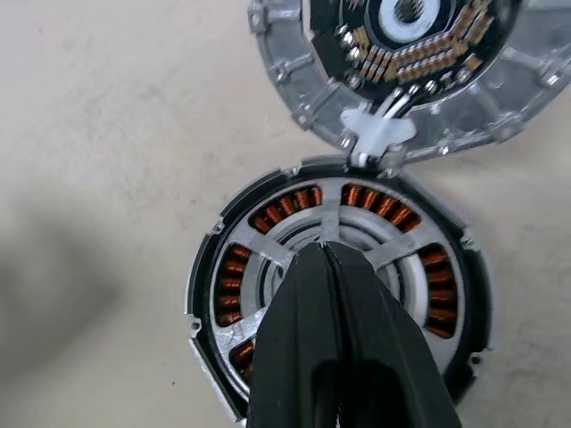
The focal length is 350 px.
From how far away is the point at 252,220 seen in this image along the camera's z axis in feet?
0.41

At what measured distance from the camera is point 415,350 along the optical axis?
6.0cm

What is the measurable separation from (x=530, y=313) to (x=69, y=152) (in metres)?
0.23

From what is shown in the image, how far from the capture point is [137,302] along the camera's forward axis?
152mm

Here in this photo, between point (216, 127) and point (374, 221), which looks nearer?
point (374, 221)

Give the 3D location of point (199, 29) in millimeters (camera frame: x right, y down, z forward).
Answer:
(-51, -115, 217)

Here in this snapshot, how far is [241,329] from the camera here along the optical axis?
0.11 metres

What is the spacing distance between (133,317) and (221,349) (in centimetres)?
5.9

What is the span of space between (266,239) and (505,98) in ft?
0.27

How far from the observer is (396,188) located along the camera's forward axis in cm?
11.7

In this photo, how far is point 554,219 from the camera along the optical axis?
12.8 centimetres

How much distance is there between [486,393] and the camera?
0.11m

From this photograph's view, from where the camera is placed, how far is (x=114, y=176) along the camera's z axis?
185mm

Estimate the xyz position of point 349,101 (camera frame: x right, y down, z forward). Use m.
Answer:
(0.022, -0.038, 0.116)

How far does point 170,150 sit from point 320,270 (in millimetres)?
132

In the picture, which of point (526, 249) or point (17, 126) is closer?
point (526, 249)

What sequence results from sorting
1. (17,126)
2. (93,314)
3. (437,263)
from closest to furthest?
(437,263), (93,314), (17,126)

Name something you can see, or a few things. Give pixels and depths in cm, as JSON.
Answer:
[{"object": "lid", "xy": [302, 99], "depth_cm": 12.0}, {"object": "motor housing", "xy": [234, 276], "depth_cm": 12.3}, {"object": "spoked rotor", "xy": [330, 214], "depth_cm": 11.8}]
